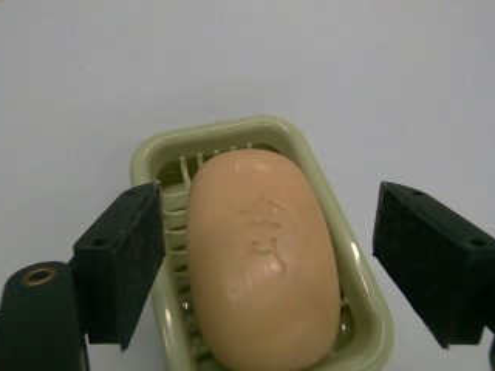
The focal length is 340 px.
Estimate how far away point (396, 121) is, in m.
0.22
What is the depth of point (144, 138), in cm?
19.5
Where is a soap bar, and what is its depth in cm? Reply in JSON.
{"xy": [262, 263], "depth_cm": 11.7}
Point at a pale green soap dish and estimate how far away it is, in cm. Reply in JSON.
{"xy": [170, 155], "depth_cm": 16.1}
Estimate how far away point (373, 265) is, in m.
0.17
